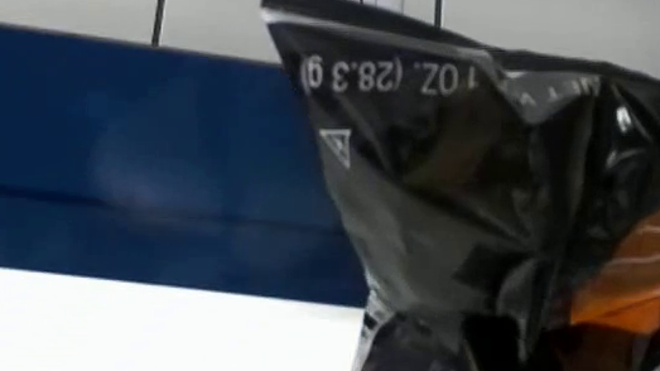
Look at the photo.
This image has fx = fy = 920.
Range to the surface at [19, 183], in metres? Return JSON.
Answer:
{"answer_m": 0.261}
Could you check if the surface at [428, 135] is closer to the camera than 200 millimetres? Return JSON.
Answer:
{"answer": true}
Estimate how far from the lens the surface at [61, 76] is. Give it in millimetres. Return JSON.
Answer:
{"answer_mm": 274}
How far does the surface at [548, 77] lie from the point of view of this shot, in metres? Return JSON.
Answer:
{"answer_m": 0.143}
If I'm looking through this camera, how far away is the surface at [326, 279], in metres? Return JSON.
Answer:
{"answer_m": 0.264}
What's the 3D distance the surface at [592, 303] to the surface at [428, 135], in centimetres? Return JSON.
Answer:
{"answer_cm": 4.1}
